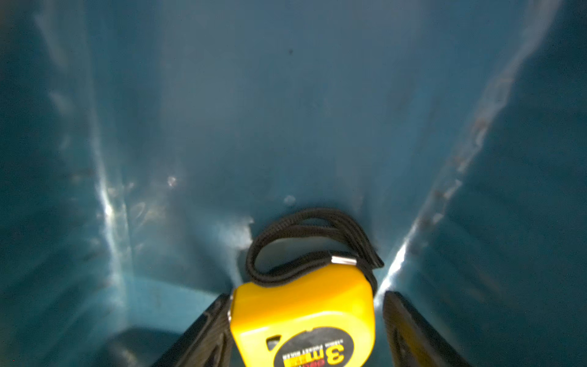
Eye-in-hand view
(1) The gripper tips — how far from the tape measure at (301, 314)?
(a) 0.009 m
(b) 0.019 m
Solution: (b) 0.019 m
